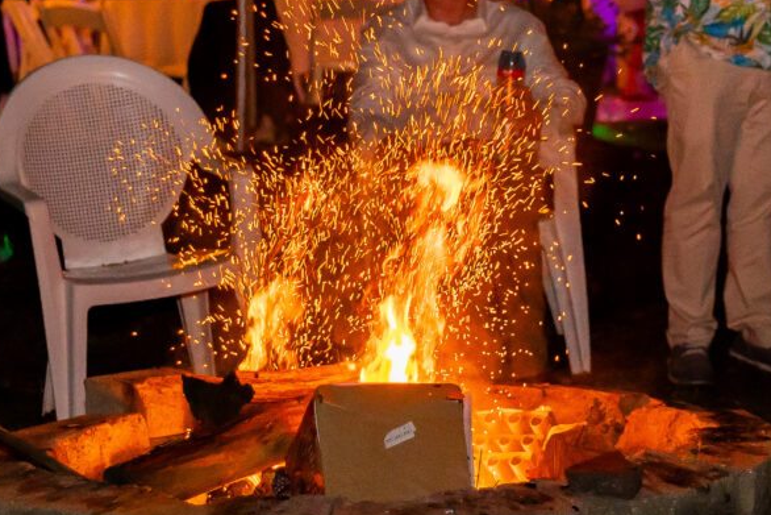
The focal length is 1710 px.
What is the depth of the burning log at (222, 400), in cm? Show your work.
Endpoints: (183, 395), (254, 395)
Physical size: about 17.1 cm
Size in the image = 254 - 183 = 71 px
Depth = focal length * physical size / size in the image = 1710 * 17.1 / 71 = 411.8 cm
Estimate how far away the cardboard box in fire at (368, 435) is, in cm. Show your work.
Endpoints: (289, 447), (472, 446)
Physical size: about 38.9 cm
Size in the image = sqrt((472 - 289)^2 + (447 - 446)^2) = 183 px
Depth = focal length * physical size / size in the image = 1710 * 38.9 / 183 = 363.5 cm
